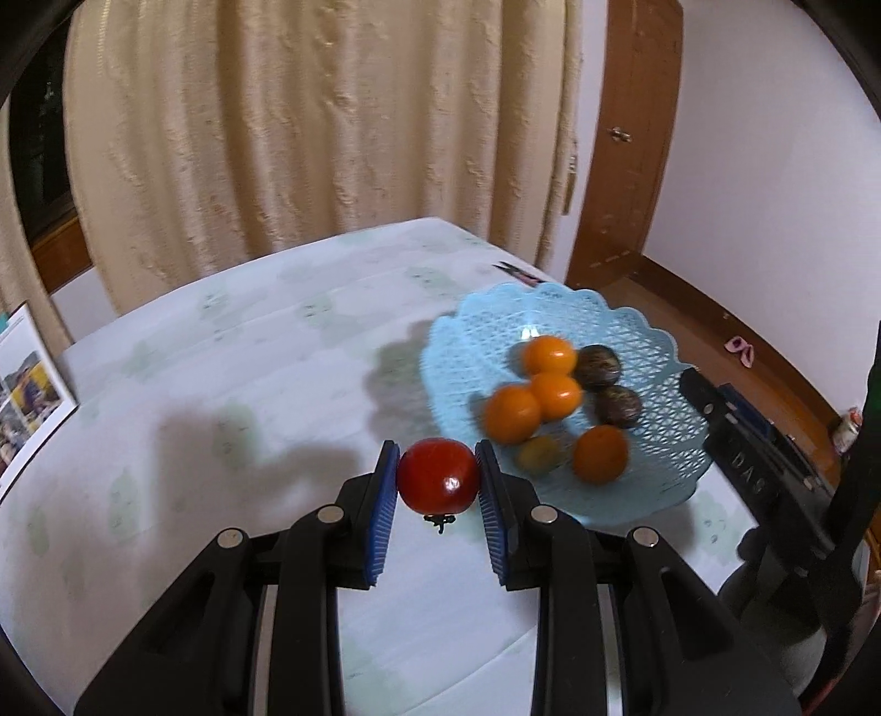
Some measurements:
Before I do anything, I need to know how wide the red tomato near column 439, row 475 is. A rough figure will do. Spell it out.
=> twenty-nine millimetres
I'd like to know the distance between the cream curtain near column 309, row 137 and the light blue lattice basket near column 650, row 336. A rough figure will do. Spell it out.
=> six hundred forty-nine millimetres
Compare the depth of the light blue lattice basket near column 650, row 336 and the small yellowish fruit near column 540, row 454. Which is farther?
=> the light blue lattice basket
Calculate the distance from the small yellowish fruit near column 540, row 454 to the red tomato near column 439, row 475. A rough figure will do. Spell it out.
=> one hundred twenty-one millimetres
